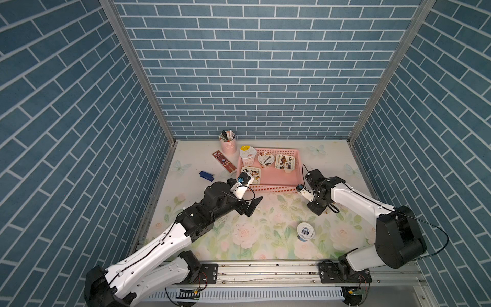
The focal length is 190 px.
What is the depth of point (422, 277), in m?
0.753
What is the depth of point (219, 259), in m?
0.792
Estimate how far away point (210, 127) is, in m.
1.192
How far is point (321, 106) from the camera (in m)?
1.073
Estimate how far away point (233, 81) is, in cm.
96.1
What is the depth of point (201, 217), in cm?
53.5
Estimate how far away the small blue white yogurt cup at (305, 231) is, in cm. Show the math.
Edge pixels: (305, 221), (305, 241)
True size: about 8.0 cm
Size in the image = 241 - 221 = 20 px
Distance from the camera = focal length * true size / size in the image = 190 * 8.0 / 20 = 76.0 cm
